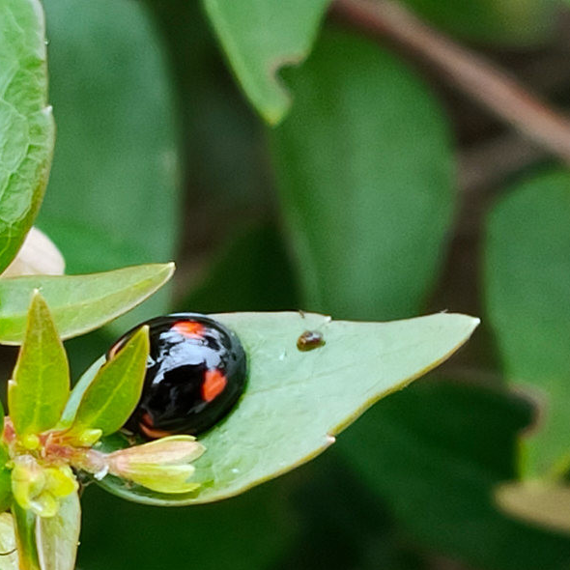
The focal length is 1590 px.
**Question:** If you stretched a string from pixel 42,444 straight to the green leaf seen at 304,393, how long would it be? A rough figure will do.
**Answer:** 0.01 meters

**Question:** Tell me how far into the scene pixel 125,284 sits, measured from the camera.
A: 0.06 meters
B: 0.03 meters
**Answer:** A

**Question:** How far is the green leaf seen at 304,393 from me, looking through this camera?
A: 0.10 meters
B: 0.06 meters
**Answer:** B

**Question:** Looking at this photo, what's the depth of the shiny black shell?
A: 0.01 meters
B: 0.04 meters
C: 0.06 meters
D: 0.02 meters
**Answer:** C

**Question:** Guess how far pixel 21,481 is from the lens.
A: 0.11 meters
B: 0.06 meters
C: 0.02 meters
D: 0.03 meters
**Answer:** B

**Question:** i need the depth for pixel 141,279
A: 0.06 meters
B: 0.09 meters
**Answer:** A

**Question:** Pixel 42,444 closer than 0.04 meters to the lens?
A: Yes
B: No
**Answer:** B

